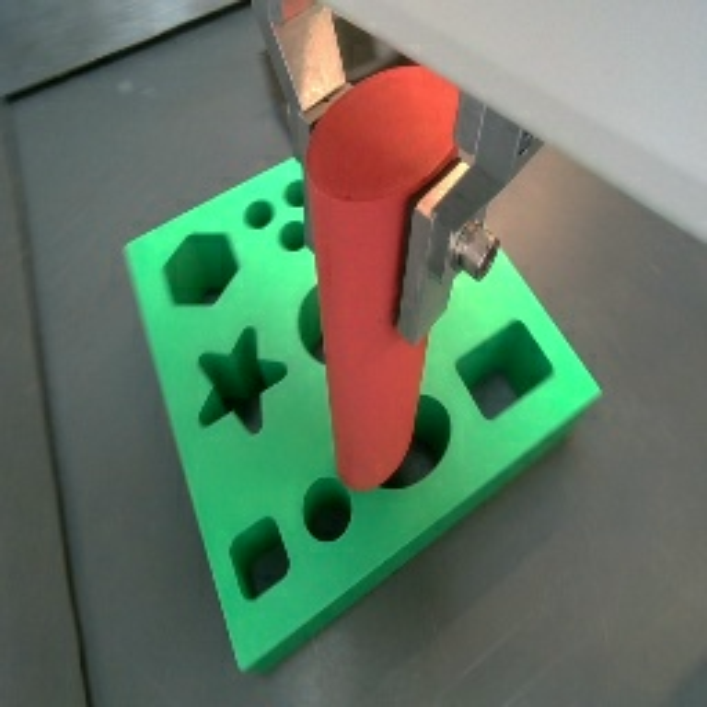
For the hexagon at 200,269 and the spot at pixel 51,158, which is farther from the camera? The spot at pixel 51,158.
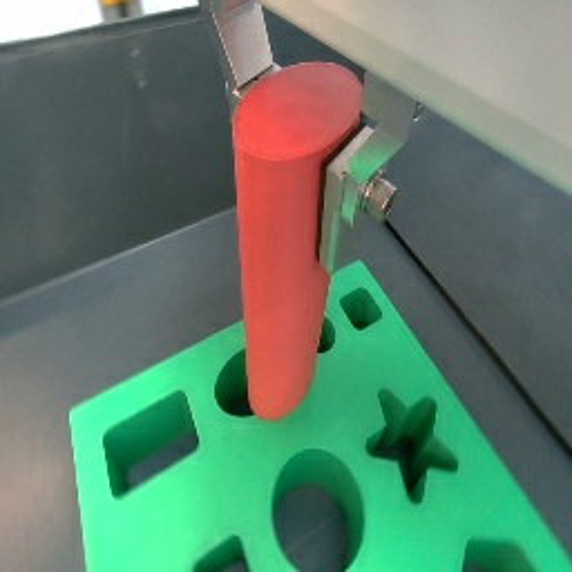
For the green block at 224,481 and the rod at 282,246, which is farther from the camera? The green block.
